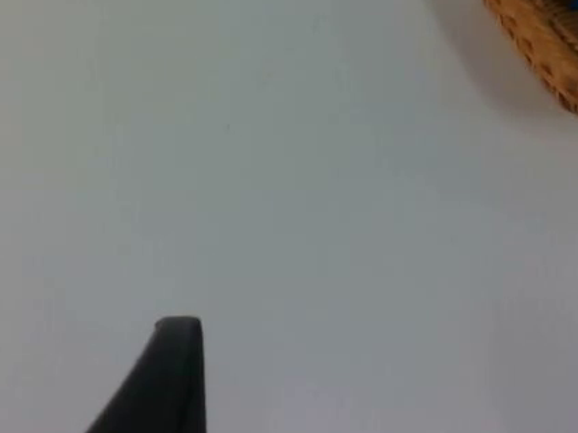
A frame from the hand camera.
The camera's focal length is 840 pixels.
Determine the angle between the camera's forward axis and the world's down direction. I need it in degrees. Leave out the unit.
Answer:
36
